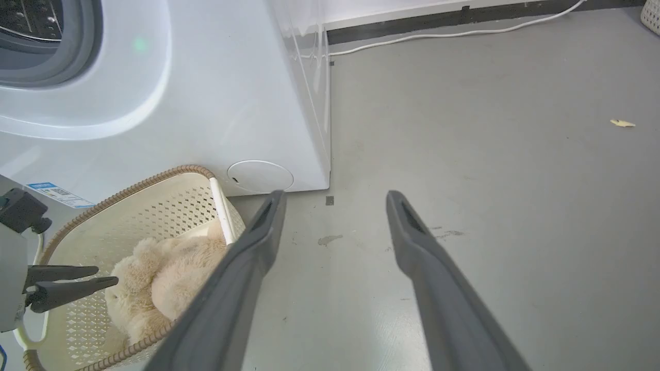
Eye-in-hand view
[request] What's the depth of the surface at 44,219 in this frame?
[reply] approximately 59.5 centimeters
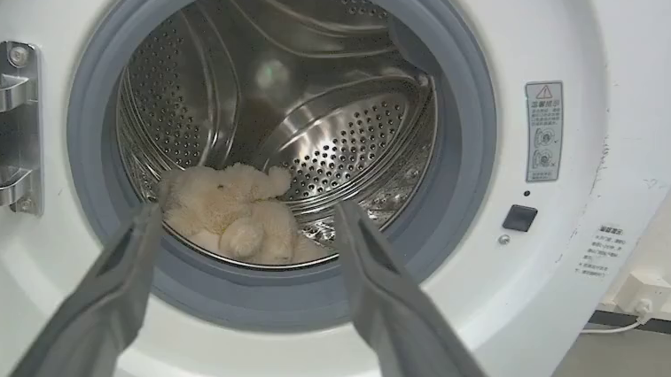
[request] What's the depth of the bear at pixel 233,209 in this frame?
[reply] approximately 53.6 centimeters
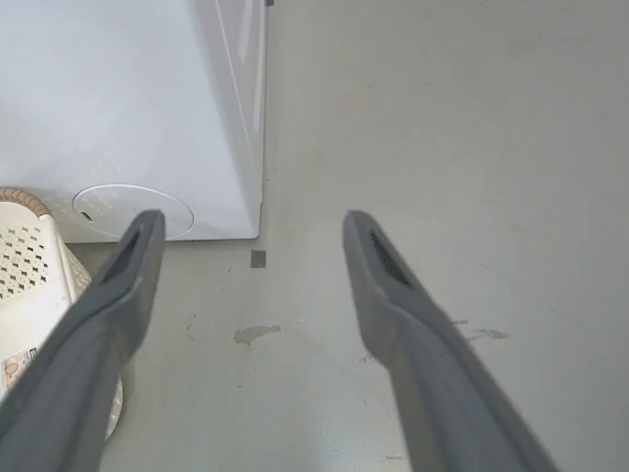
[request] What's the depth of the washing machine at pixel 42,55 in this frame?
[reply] approximately 23.4 centimeters
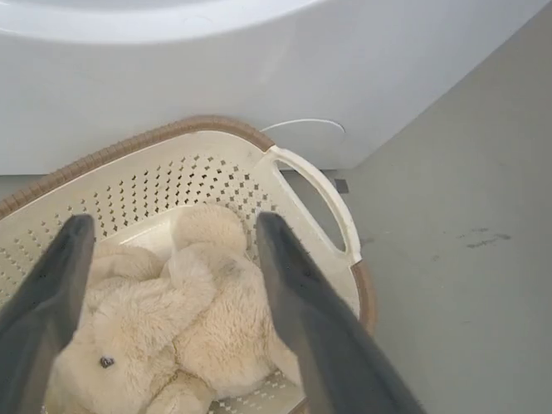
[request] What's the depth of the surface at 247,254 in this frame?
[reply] approximately 43.1 centimeters
